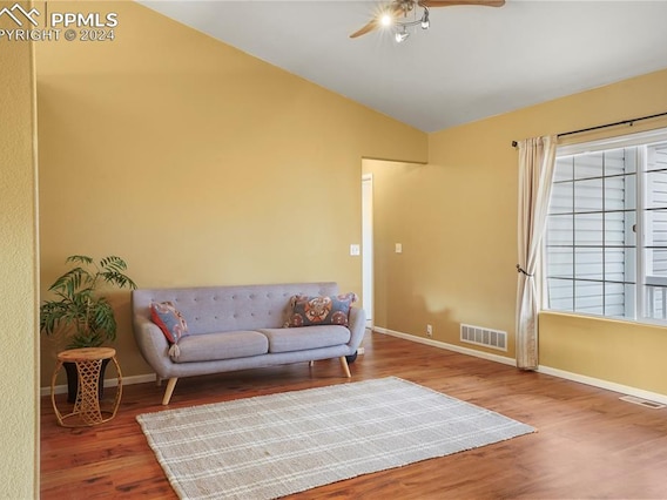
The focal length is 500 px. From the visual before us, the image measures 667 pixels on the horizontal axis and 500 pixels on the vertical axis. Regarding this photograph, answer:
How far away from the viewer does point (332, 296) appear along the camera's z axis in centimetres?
513

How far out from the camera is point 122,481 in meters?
2.64

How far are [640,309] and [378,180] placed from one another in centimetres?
389

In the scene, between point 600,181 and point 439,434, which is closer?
point 439,434

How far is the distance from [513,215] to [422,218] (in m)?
1.44

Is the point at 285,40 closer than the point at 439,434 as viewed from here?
No

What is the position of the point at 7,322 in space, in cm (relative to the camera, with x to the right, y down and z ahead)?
(-94, 21, 146)

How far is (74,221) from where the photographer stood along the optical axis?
4.38 metres

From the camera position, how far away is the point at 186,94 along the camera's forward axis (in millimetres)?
4848

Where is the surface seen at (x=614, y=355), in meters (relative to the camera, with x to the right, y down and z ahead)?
(2.40, 0.90, 4.20)

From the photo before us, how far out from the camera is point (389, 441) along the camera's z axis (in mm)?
3121

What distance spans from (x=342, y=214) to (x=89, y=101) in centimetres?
272

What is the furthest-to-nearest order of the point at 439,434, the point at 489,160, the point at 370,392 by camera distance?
1. the point at 489,160
2. the point at 370,392
3. the point at 439,434

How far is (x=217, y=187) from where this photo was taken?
4.99m

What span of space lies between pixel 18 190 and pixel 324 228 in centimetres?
420

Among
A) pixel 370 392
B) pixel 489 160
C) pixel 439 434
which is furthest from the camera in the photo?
pixel 489 160

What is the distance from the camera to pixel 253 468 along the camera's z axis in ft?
9.10

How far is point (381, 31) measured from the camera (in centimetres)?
423

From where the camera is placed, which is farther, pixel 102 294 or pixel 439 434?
pixel 102 294

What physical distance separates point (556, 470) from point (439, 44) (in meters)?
3.36

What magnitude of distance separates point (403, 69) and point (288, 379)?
10.3 feet

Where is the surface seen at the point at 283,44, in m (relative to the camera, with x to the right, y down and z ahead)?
(-0.47, -1.96, 4.78)

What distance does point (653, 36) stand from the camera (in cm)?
351
